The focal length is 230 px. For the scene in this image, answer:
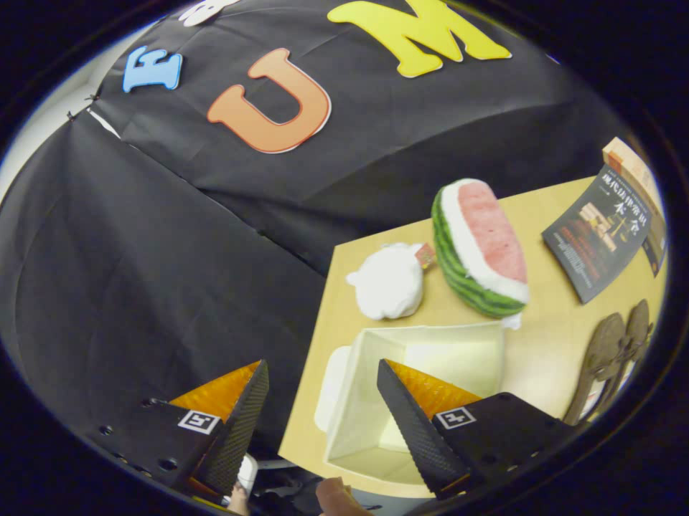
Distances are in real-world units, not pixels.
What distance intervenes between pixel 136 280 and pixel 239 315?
40.0 cm

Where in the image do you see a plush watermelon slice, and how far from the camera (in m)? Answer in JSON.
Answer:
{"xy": [482, 247], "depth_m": 0.306}

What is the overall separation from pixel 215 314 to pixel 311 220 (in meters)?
0.505

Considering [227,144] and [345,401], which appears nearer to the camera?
[345,401]

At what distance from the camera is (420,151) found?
0.503 metres

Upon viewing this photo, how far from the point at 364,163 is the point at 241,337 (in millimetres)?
770

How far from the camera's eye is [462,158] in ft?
1.592

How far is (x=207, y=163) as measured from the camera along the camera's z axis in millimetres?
608

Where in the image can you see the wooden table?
[550, 358]

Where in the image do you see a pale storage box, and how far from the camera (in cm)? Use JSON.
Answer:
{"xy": [357, 401], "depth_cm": 26.4}

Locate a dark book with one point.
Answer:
(601, 233)

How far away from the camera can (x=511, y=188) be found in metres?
0.505

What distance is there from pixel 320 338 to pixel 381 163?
1.835ft

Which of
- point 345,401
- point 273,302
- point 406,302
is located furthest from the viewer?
point 273,302

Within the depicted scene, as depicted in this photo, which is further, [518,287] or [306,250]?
[306,250]

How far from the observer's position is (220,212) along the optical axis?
0.748m

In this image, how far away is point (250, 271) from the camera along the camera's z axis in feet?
2.624

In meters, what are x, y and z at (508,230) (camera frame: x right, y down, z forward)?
(0.274, -0.053, 0.309)

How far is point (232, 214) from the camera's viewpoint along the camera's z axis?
780mm

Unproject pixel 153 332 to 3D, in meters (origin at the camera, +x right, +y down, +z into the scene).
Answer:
(-0.605, 0.276, 0.510)

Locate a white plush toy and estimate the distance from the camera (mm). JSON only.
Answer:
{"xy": [389, 283], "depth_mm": 412}

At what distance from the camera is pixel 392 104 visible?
16.11 inches
